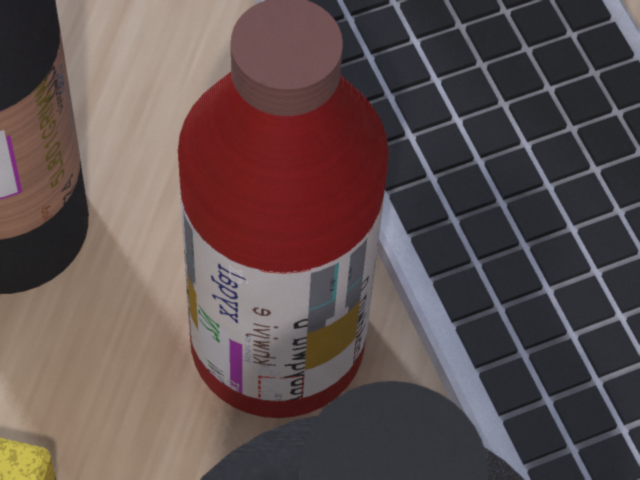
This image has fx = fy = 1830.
**Compute the depth difference, the surface at x=561, y=335 minus the bottle at pixel x=281, y=215.**
5 inches.

**When you look at this picture and think about how far things are from the camera, which would you say is nearer, the surface at x=314, y=205 or the surface at x=633, y=429?**
The surface at x=314, y=205.

**Estimate how far from the lens the surface at x=428, y=115 is.**
27 inches.

**Which lies at a shorter distance from the camera: the surface at x=200, y=84 or the surface at x=234, y=213?**
The surface at x=234, y=213.

**More than 60 inches between the camera and the surface at x=592, y=282? Reply YES or NO.**
NO.

